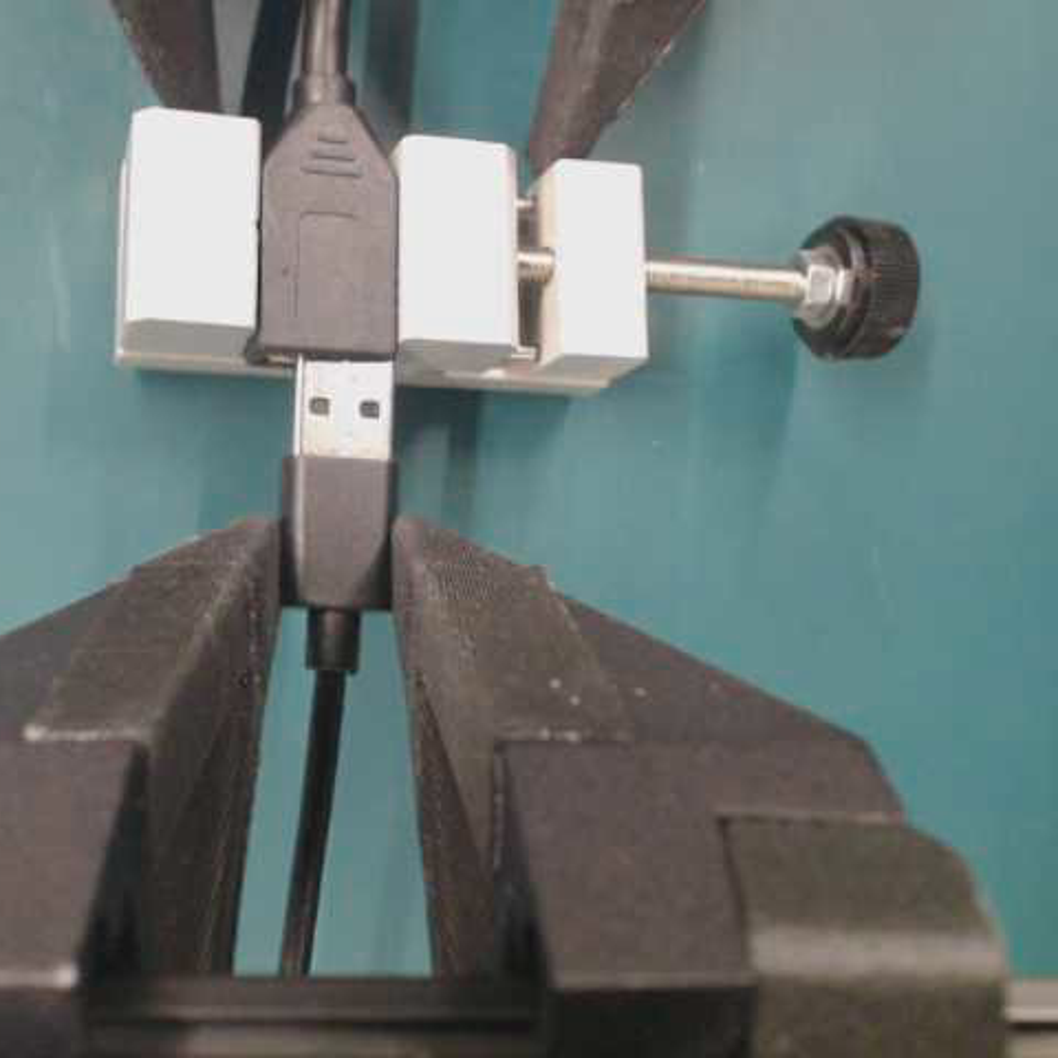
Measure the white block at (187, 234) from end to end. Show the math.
Physical span ≈ 3.1 cm
Edges: (185, 369), (190, 113)
Span in the image = sqrt((190 - 185)^2 + (369 - 113)^2) = 256 px
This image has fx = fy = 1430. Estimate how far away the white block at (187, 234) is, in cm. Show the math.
Depth = focal length * physical span / span in the image = 1430 * 3.1 / 256 = 17.3 cm
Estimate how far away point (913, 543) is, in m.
0.216
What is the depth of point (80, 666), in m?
0.099
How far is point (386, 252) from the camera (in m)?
0.174
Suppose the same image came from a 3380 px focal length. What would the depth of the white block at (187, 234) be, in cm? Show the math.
Depth = focal length * physical span / span in the image = 3380 * 3.1 / 256 = 40.9 cm
